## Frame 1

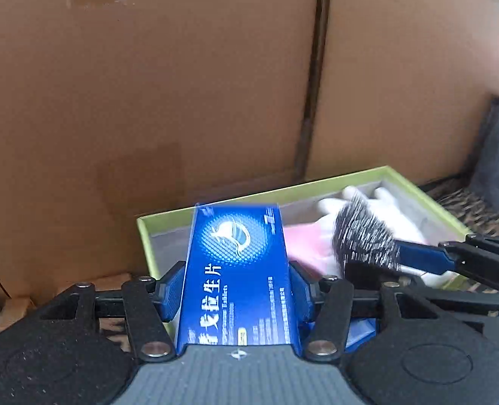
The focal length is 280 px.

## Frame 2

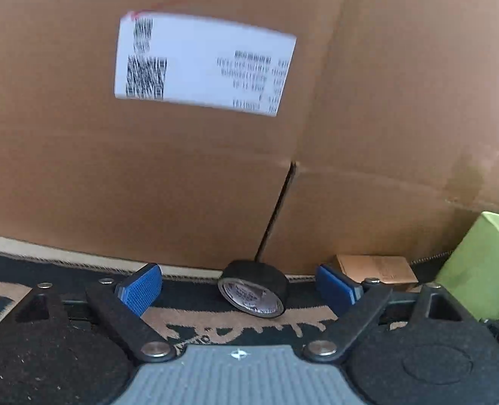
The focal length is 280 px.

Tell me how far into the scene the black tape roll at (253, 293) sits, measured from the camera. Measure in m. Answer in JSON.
{"result_m": 0.171}
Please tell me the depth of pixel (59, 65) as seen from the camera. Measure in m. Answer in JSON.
{"result_m": 0.104}
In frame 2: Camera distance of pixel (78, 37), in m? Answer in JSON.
{"result_m": 0.099}
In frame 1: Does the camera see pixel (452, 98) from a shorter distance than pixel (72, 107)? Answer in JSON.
{"result": false}
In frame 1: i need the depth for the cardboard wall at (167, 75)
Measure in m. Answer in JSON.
{"result_m": 0.187}
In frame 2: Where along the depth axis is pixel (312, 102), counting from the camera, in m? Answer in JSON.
{"result_m": 0.141}
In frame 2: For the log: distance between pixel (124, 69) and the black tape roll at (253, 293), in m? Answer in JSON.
{"result_m": 0.147}
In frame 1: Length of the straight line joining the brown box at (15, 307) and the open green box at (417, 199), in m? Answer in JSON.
{"result_m": 0.430}
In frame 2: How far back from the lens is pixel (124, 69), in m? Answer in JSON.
{"result_m": 0.114}
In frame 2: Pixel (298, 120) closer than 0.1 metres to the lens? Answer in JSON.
{"result": false}
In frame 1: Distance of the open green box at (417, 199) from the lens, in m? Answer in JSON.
{"result_m": 0.266}
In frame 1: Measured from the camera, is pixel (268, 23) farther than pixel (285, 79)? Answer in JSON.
{"result": false}
